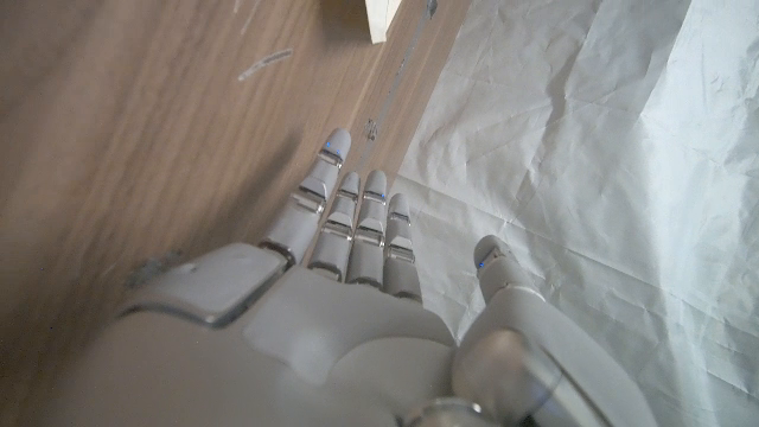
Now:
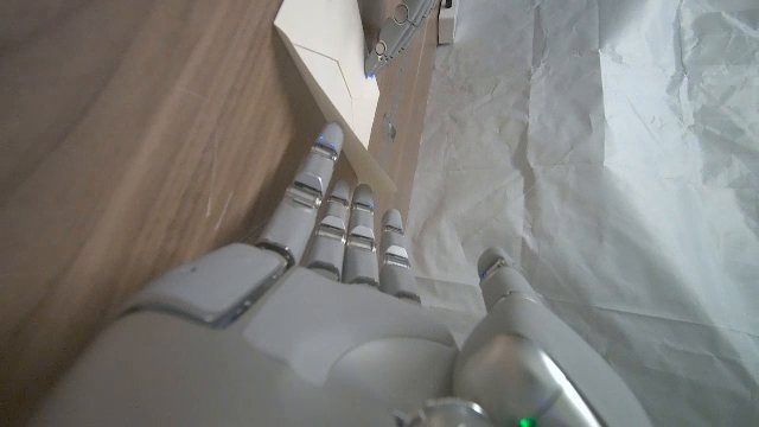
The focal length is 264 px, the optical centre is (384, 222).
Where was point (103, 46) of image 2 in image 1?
out of view
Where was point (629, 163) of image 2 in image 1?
[665, 121]
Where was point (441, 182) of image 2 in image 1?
[466, 90]
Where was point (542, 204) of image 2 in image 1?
[560, 141]
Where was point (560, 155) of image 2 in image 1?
[599, 94]
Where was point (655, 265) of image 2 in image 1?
[637, 226]
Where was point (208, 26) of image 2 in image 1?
out of view
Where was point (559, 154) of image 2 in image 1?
[599, 92]
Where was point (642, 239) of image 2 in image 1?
[638, 200]
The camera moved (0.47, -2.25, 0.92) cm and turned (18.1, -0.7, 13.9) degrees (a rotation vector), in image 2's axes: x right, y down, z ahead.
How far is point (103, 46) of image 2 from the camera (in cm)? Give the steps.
In image 1: out of view, so can't triangulate
Depth by eye ≈ 7.5 cm
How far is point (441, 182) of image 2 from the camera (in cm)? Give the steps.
In image 1: (466, 90)
Lens distortion: small, but non-square pixels can throw off triangulation
Depth by eye ≈ 59.9 cm
